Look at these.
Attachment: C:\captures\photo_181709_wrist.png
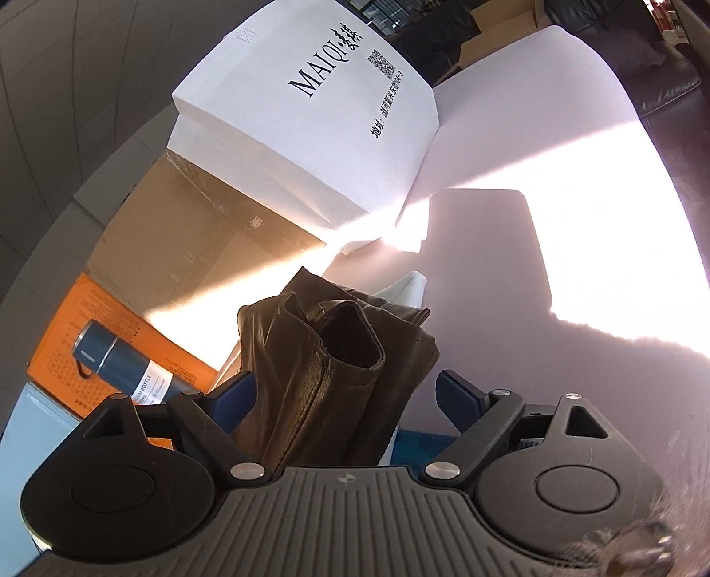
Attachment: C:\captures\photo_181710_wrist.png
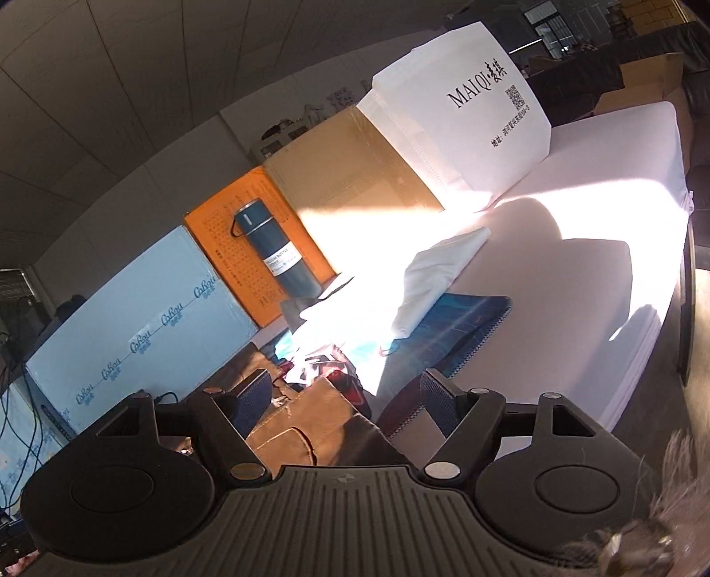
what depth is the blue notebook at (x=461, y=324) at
0.268 meters
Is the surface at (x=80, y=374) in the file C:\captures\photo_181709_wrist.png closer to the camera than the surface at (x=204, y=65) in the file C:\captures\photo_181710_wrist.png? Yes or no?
yes
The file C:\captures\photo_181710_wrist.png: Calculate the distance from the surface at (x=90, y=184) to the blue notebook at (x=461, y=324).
4.168 meters
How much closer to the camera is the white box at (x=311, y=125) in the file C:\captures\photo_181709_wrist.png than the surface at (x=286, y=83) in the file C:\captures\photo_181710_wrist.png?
3.605 meters
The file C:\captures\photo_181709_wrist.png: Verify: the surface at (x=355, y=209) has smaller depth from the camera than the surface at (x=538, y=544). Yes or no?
no
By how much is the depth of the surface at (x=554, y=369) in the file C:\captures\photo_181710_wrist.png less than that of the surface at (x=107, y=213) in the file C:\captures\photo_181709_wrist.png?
3.048 meters
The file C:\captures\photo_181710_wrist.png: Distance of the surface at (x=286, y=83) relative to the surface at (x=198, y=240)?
4.386 meters
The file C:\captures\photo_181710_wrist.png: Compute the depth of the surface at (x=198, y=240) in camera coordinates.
0.610 meters
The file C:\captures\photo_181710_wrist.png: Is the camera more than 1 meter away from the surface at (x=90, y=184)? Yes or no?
yes
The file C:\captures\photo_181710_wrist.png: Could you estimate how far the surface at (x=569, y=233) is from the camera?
0.266 meters
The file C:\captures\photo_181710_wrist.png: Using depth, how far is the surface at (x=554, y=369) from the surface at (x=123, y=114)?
3.412 meters
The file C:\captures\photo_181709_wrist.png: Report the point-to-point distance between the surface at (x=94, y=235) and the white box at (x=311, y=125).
4.150 meters
